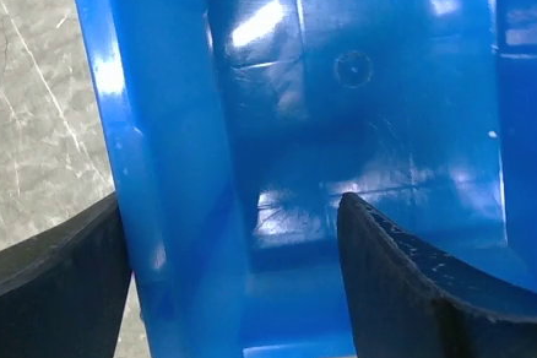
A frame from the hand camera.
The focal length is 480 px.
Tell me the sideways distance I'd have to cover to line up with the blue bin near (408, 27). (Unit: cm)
right by 7.0
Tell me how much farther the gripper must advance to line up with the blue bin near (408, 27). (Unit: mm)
92
